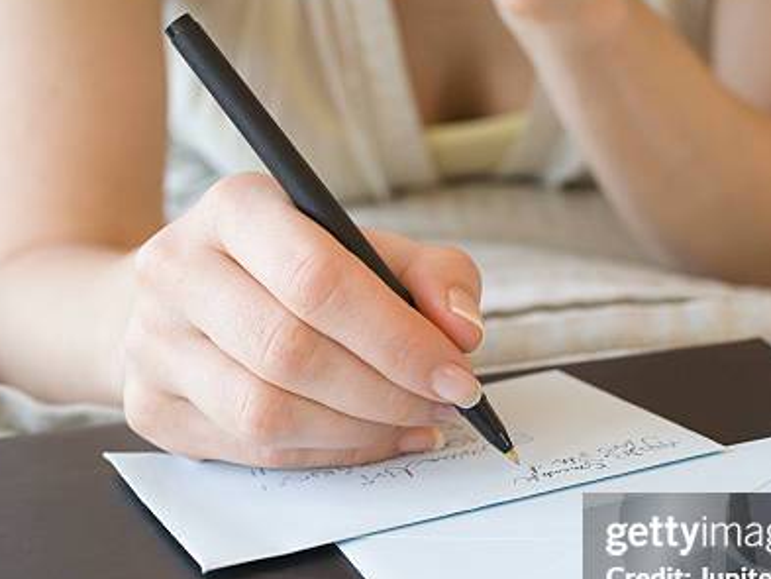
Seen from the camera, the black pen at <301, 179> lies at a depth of 53.7 cm.
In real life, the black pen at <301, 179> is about 13.0 cm long.
